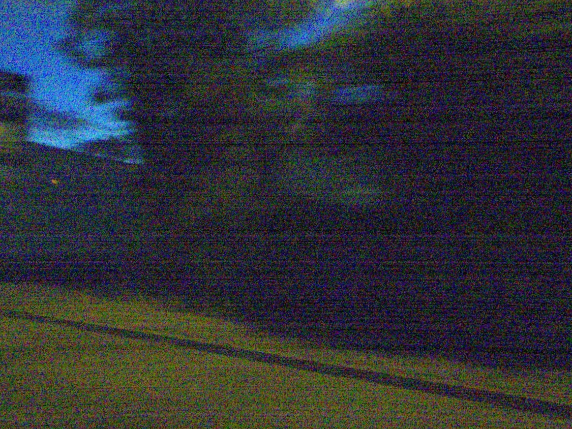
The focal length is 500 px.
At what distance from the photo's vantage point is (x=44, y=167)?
18.1 metres

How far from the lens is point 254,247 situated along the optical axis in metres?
8.12

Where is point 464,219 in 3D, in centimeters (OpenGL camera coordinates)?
(206, -6, -601)

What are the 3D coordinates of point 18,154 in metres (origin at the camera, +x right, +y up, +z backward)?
(-7.37, 1.59, -13.20)

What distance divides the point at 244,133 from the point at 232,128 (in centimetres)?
49

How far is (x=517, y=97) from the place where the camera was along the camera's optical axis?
215 inches

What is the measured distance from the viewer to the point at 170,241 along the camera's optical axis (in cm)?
910

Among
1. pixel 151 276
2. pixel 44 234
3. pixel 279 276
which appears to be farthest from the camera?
pixel 44 234

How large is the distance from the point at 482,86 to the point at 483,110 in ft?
0.78

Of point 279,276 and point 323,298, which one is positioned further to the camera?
point 279,276

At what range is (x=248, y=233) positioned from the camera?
26.8 feet

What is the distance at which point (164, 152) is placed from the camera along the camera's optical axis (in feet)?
33.8

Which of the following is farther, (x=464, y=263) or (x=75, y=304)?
(x=75, y=304)

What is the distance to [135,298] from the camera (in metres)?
9.22

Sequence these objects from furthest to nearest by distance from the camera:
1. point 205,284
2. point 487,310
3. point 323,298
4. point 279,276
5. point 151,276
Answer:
point 151,276 > point 205,284 > point 279,276 > point 323,298 > point 487,310

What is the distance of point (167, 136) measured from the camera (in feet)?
34.9

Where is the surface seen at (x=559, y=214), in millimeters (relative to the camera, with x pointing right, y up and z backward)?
(2952, -2, -5719)

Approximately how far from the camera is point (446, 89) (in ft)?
17.9

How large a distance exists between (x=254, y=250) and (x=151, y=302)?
2347 mm

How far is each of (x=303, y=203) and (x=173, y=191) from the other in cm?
250

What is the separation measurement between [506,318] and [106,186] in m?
18.7

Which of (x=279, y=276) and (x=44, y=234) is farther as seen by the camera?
(x=44, y=234)

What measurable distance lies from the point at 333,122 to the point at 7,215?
14868 mm
